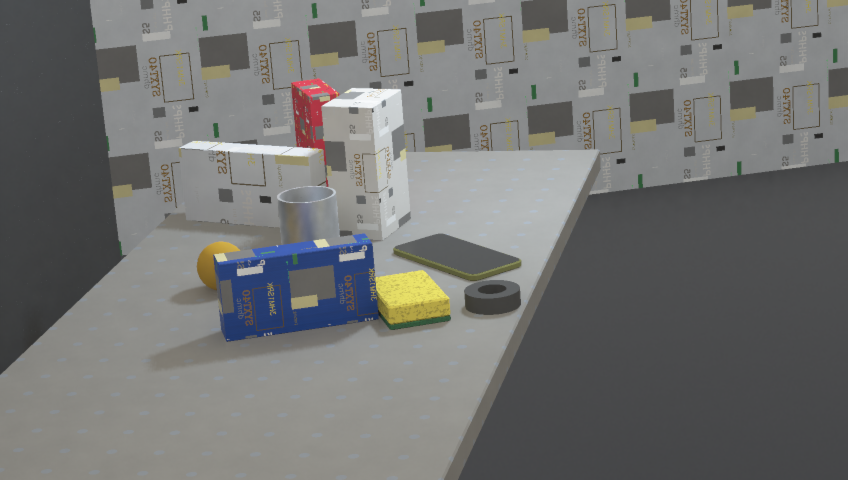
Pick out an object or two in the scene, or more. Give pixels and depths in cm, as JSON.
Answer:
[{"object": "phone", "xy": [457, 257], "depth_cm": 249.3}]

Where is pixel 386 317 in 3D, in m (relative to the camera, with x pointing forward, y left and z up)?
(2.302, 0.041, -0.084)

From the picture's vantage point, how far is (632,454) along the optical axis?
13.476 ft

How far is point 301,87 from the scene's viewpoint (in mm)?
2725

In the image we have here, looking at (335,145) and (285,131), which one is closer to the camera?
(335,145)

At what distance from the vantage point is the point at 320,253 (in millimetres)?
2293

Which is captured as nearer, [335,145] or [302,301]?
[302,301]

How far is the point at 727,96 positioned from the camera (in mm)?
5789

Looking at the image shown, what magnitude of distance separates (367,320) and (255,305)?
12.6 centimetres

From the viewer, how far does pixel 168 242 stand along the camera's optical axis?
265.9cm

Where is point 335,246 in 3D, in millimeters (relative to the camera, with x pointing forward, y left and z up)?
(2302, 96, -7)

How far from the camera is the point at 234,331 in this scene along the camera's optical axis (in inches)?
90.37

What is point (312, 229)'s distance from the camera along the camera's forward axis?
8.201 ft

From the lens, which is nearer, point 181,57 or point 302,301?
point 302,301

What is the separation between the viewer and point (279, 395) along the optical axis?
2137 mm

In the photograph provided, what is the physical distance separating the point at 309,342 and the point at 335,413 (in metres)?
0.209

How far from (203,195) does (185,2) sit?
2765 mm

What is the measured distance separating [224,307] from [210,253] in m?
0.166
